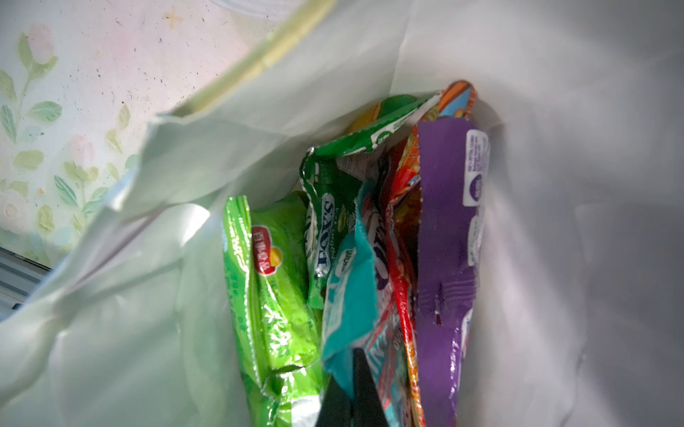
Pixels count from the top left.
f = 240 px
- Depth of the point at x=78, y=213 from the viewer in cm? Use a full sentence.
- The camera depth at the point at x=78, y=213 is 35 cm.
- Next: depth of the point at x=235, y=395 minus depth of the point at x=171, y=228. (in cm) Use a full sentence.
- Measured from the camera, the point at x=235, y=395 sits behind the point at x=171, y=228 by 4 cm.
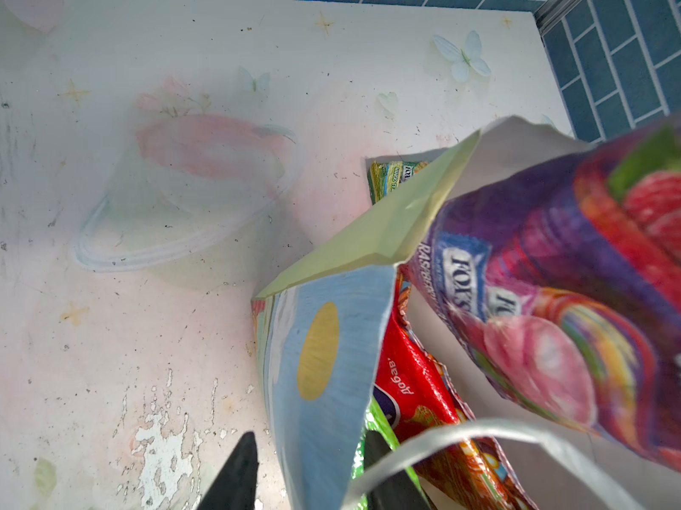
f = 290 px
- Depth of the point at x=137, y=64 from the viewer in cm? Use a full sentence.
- The camera depth at the point at x=137, y=64 is 31 cm.
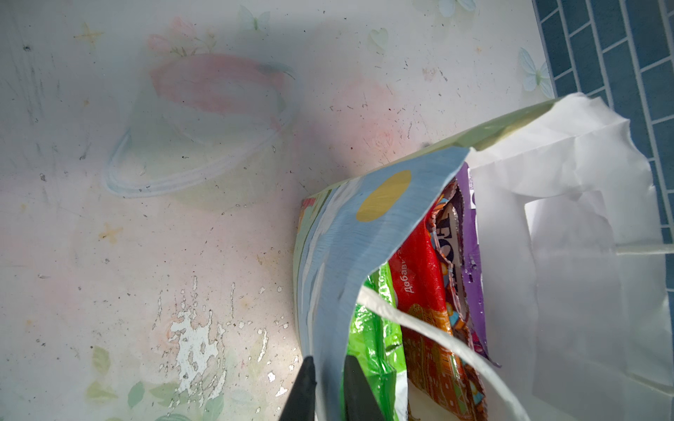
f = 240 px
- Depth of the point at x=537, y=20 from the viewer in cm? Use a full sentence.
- The camera depth at the point at x=537, y=20 is 50 cm.
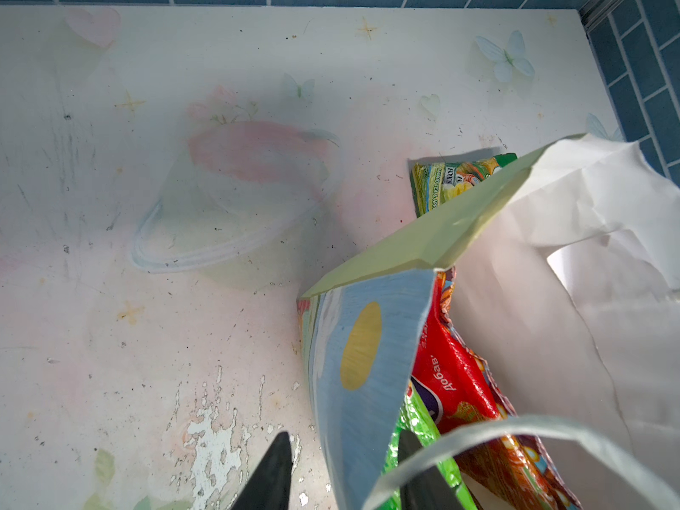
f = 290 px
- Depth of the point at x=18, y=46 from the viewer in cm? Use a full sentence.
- The camera depth at the point at x=18, y=46 is 32 cm.
